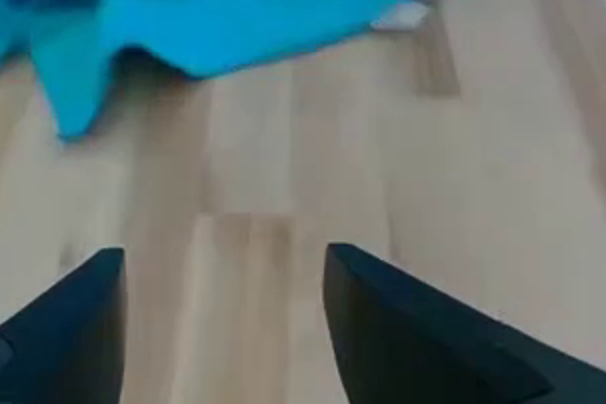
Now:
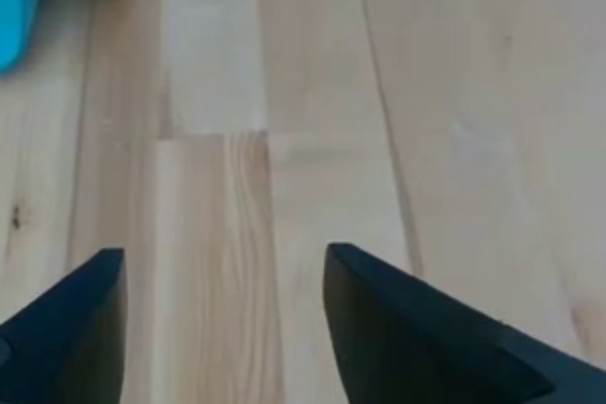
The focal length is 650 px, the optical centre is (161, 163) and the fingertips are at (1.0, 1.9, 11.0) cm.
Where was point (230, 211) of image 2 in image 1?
[252, 279]
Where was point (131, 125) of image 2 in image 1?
[174, 199]
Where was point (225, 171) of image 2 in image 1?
[250, 246]
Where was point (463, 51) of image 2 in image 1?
[455, 178]
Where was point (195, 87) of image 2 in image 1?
[232, 176]
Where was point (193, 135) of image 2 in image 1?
[226, 213]
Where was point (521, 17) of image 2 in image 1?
[504, 159]
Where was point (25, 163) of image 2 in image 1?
[79, 216]
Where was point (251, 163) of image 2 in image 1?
[273, 241]
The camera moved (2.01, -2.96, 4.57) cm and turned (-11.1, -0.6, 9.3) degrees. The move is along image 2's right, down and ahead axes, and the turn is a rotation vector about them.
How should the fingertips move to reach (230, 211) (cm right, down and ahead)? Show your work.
Match in image 1: (252, 279)
Lens distortion: small
Without the rotation = (252, 279) rotated by (11.1, 0.6, -9.3) degrees = (265, 136)
Parallax in y = 136 - 211 = -75 px
Pixels from centre = 136 - 163 = -27 px
Depth = (focal length * move down - pixels from centre * move ahead) / parallax = (650 * (-2.96) - (-27) * 4.57) / (-75) = (-1924 - (-123.39)) / (-75) = -1800.61 / (-75) = 24.0 cm
Right of the camera = (x - centre x) * depth / focal length = (230 - 161) * 24.0 / 650 = 2.5 cm
Down from the camera = (y - centre y) * depth / focal length = (211 - 163) * 24.0 / 650 = 1.8 cm
From the fingertips = (right, down, depth) - fingertips = (2.5, 1.8, 24.0) - (1.0, 1.9, 11.0) = (1.5, -0.1, 13.0) cm
If I closed now, would that point be between the fingertips? no
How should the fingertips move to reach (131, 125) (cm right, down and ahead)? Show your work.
Match in image 1: (174, 199)
Lens distortion: small
Without the rotation = (174, 199) rotated by (11.1, 0.6, -9.3) degrees = (176, 70)
Parallax in y = 70 - 125 = -55 px
Pixels from centre = 70 - 163 = -93 px
Depth = (focal length * move down - pixels from centre * move ahead) / parallax = (650 * (-2.96) - (-93) * 4.57) / (-55) = (-1924 - (-425.01)) / (-55) = -1498.99 / (-55) = 27.3 cm
Right of the camera = (x - centre x) * depth / focal length = (131 - 161) * 27.3 / 650 = -1.3 cm
Down from the camera = (y - centre y) * depth / focal length = (125 - 163) * 27.3 / 650 = -1.6 cm
From the fingertips = (right, down, depth) - fingertips = (-1.3, -1.6, 27.3) - (1.0, 1.9, 11.0) = (-2.3, -3.5, 16.3) cm
If I closed now, would that point be between the fingertips? no
